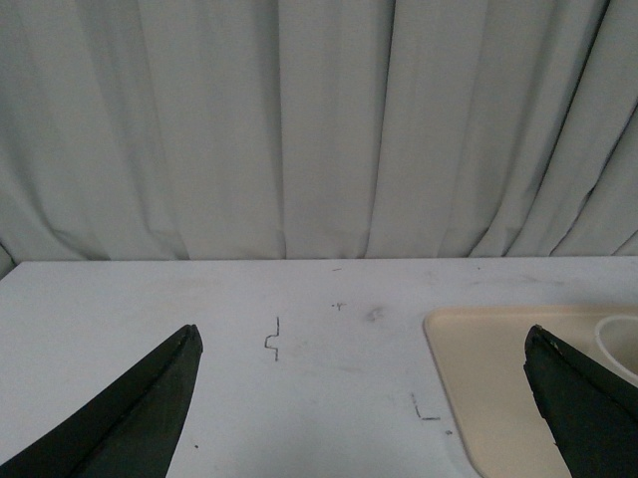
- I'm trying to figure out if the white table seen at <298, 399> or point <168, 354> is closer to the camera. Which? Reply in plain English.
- Point <168, 354> is the nearer one.
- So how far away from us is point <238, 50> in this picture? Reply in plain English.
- It's 417 mm away.
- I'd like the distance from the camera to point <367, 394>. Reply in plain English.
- The camera is 390 mm from point <367, 394>.
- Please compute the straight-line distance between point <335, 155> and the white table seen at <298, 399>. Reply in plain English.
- approx 278 mm
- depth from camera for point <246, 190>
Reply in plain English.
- 511 mm or so.
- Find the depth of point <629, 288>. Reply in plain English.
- It's about 543 mm away.
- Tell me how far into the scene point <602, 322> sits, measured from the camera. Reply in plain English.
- 347 mm from the camera.
